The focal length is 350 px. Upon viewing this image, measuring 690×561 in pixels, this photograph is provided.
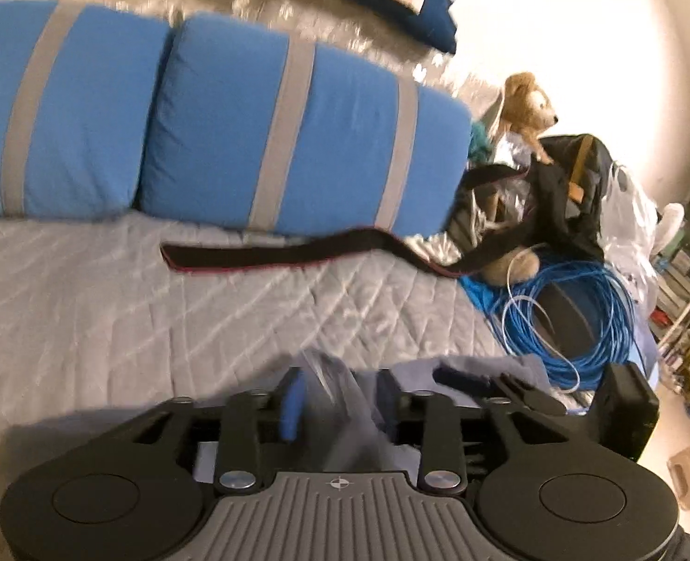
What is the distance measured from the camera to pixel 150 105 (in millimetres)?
402

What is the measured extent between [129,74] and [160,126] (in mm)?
98

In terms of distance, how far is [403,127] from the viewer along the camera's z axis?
577 millimetres

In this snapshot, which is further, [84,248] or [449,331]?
[449,331]

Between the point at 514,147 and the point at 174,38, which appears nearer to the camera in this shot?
the point at 174,38

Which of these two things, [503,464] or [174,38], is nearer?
[503,464]

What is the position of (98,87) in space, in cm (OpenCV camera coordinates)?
(-32.8, -26.7, 32.9)

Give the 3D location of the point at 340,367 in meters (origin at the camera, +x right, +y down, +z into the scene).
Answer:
(-0.004, 0.090, 0.352)

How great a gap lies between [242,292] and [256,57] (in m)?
0.347

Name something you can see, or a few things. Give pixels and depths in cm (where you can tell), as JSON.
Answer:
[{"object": "teddy bear", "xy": [527, 105], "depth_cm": 84.4}, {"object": "garment", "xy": [490, 370]}]

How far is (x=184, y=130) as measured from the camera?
16.51 inches

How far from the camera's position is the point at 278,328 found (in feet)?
1.361

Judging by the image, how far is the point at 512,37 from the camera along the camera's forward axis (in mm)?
750

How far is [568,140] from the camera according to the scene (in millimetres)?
980

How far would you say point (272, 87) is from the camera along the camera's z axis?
0.451 m

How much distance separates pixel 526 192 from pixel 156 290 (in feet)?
2.370

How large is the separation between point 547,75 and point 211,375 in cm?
123.8

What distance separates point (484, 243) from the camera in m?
0.683
